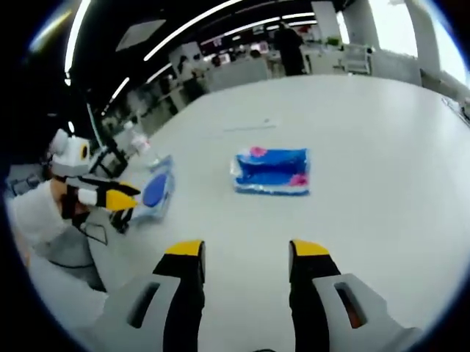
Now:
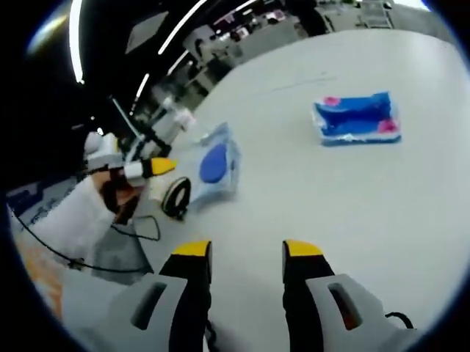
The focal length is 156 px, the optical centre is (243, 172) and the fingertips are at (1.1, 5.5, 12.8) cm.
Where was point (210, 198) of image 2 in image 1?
[145, 219]
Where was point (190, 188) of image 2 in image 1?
[133, 207]
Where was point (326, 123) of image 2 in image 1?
[242, 173]
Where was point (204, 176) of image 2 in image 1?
[145, 199]
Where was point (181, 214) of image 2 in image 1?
[123, 228]
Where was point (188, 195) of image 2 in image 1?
[131, 212]
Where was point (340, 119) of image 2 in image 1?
[257, 169]
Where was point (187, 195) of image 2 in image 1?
[130, 212]
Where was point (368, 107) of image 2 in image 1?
[283, 162]
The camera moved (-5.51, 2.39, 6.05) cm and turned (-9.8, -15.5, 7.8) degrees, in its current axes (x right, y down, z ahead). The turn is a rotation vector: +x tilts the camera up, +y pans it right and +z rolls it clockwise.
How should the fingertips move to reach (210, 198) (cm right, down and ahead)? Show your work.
Match in image 1: (145, 219)
Lens distortion: too large to triangulate
Depth ≈ 29.6 cm
Right of the camera ≈ -6.3 cm
Down from the camera ≈ 5.1 cm
Offset = (right, down, depth) − fingertips = (-6.3, 5.1, 29.6) − (1.1, 5.5, 12.8) = (-7.4, -0.4, 16.8) cm
Is that point where the fingertips would close? no
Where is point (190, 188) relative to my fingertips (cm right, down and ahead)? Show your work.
Match in image 1: (133, 207)
Lens distortion: too large to triangulate
Depth ≈ 33.9 cm
Right of the camera ≈ -11.9 cm
Down from the camera ≈ 3.8 cm
Offset = (right, down, depth) − fingertips = (-11.9, 3.8, 33.9) − (1.1, 5.5, 12.8) = (-13.0, -1.7, 21.1) cm
Is that point where the fingertips would close? no
